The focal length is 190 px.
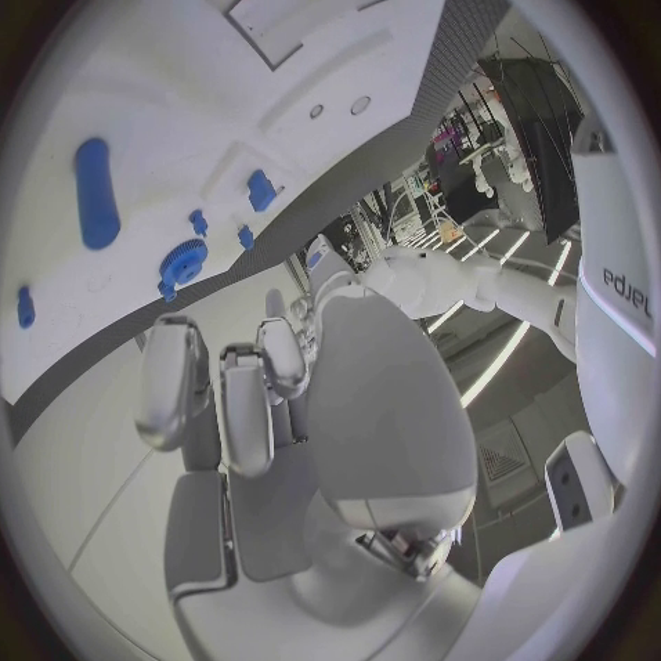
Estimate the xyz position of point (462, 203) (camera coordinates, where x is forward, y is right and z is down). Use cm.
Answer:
(270.9, 249.0, -189.1)

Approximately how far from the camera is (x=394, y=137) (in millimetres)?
251

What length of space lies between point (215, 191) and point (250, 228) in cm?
13.3

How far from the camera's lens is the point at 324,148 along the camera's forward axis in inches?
6.96

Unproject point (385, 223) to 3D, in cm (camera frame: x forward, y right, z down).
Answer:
(71.5, 22.9, -35.6)

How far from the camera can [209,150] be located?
9.0 centimetres

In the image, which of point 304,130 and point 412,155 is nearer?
point 304,130

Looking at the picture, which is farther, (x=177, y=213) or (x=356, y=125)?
(x=356, y=125)

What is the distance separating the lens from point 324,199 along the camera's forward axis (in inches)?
14.69

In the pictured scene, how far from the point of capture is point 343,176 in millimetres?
308

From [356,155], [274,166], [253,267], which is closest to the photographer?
[274,166]

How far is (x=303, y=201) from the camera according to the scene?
1.027 feet

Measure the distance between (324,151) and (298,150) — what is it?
0.149 ft

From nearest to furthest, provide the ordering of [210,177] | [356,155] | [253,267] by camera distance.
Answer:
[210,177]
[356,155]
[253,267]

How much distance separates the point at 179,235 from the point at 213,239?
0.07 m

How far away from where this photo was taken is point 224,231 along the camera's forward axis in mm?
209

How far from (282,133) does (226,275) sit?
1.129ft

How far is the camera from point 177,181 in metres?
0.09

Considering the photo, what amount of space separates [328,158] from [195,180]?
16.7 centimetres

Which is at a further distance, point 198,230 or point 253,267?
point 253,267

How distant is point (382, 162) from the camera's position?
340 millimetres

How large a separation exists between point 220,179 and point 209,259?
153 millimetres

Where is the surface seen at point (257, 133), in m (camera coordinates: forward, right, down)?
(0.106, -0.054, -0.121)
